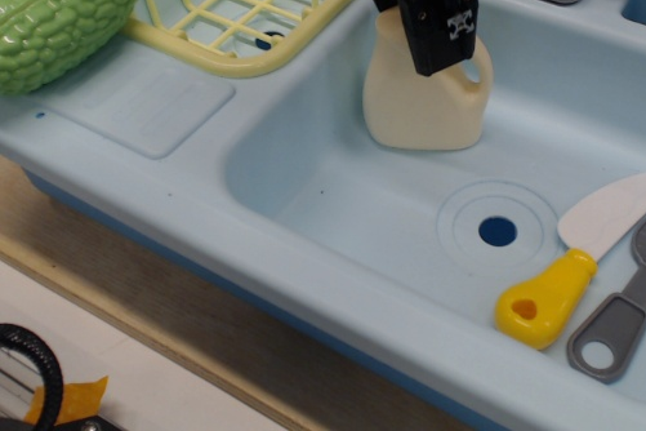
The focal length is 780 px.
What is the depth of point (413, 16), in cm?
29.7
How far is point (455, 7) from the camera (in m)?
0.289
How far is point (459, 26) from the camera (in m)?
0.293
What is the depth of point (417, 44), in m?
0.311
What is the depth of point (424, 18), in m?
0.300
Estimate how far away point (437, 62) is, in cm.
33.2
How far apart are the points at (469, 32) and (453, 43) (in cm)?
1.1
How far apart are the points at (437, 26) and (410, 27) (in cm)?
1.1
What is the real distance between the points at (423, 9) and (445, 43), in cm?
3.3
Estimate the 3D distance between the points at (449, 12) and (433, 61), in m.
0.044
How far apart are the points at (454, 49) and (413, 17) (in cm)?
3.9
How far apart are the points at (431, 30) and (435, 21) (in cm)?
0.4
